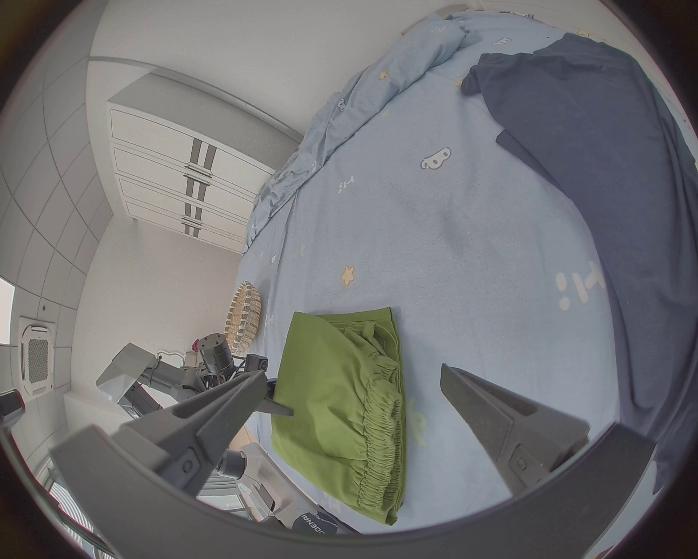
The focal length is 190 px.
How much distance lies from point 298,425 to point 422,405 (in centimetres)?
18.6

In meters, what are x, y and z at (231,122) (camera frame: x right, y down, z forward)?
(-0.880, -1.186, 1.005)

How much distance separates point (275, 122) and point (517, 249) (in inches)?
73.49

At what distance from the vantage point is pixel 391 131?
1.142 feet

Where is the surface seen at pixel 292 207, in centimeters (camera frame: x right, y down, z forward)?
(-21.4, -27.9, 68.1)

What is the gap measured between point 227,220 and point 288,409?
204.3cm

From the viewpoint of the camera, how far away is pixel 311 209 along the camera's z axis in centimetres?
53.4

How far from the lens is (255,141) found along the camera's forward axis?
1.132 m

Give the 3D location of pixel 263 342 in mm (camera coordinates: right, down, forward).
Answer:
(-257, 187, 527)

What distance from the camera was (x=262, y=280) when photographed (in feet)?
2.314

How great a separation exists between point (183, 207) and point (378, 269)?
221.4 cm

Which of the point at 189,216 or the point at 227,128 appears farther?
the point at 189,216

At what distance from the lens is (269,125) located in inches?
49.36

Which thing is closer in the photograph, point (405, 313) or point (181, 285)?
point (405, 313)

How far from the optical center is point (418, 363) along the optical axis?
0.624 feet

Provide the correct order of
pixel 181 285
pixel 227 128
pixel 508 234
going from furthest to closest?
1. pixel 181 285
2. pixel 227 128
3. pixel 508 234

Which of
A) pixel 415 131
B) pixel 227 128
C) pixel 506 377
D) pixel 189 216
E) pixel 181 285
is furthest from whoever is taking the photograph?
pixel 181 285

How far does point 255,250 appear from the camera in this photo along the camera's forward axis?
100.2 cm

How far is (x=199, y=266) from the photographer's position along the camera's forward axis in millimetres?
2207

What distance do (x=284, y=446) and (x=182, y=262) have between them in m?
2.869

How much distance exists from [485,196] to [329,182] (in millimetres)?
424

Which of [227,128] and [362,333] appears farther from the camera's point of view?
[227,128]

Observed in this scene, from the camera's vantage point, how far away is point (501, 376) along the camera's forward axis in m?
0.126
